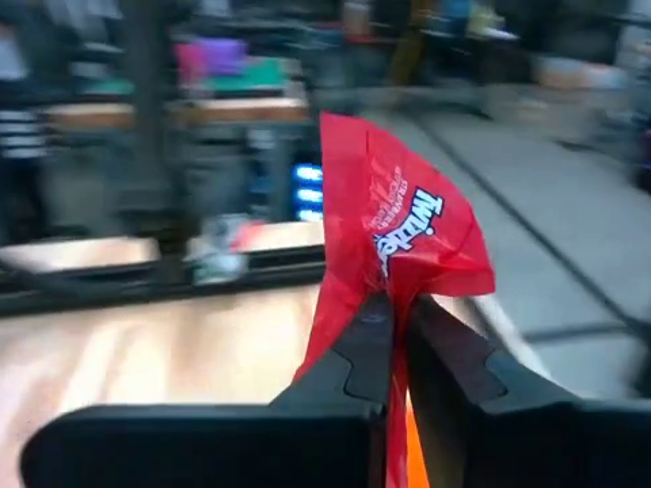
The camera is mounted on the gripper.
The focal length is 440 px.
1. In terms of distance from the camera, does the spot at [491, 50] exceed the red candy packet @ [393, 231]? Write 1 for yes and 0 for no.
1
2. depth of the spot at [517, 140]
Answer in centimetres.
391 centimetres
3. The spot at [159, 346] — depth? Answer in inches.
21 inches
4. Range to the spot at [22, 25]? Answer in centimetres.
154 centimetres
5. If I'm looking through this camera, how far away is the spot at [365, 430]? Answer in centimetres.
3 centimetres
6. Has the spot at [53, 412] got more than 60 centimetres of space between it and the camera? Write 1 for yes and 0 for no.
0
